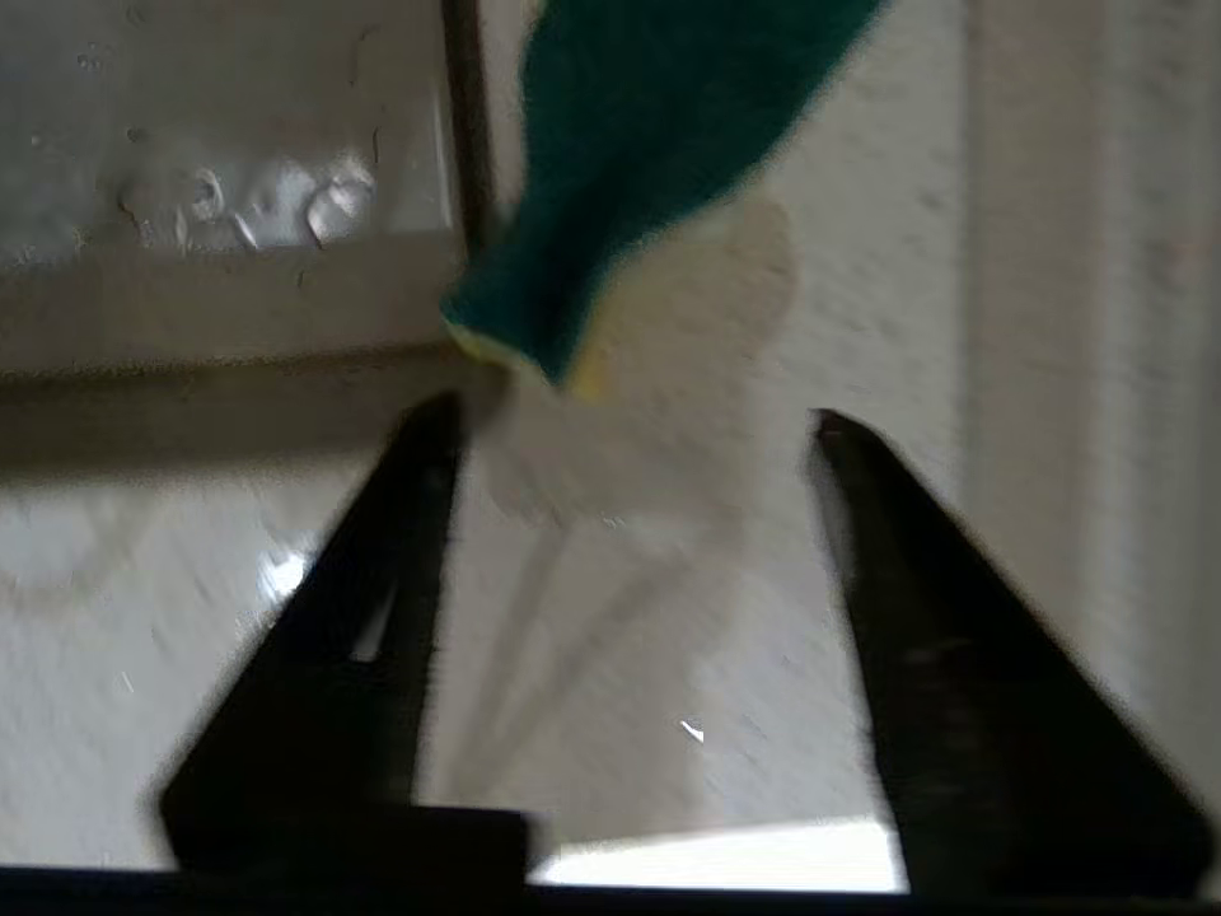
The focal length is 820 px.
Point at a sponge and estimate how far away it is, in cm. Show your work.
Location: (670, 84)
Edge pixels: (527, 48), (707, 204)
Apparent size = sqrt((707 - 527)^2 + (204 - 48)^2) = 238 px
True size: about 4.7 cm
Depth = focal length * true size / apparent size = 820 * 4.7 / 238 = 16.2 cm
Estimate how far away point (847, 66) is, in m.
0.173
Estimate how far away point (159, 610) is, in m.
0.183
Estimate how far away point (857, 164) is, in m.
0.177
